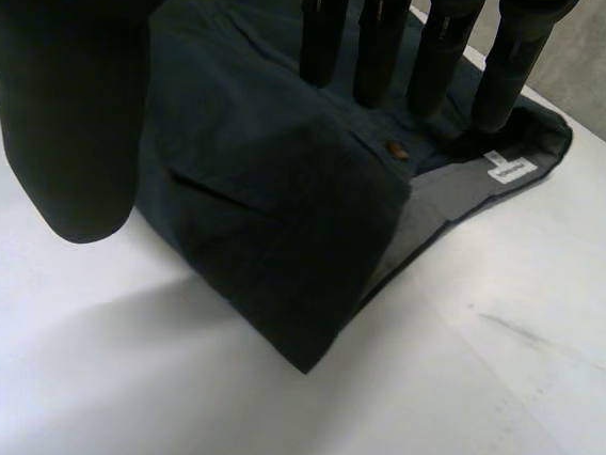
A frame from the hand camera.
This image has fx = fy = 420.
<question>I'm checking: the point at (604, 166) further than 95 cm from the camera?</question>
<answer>Nope.</answer>
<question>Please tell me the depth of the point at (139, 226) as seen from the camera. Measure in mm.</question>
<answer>About 323 mm from the camera.</answer>
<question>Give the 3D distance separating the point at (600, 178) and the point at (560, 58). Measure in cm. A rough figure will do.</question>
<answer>~21 cm</answer>
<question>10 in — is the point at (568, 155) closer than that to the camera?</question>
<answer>Nope.</answer>
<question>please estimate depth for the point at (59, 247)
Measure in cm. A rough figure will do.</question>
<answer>Maybe 30 cm.</answer>
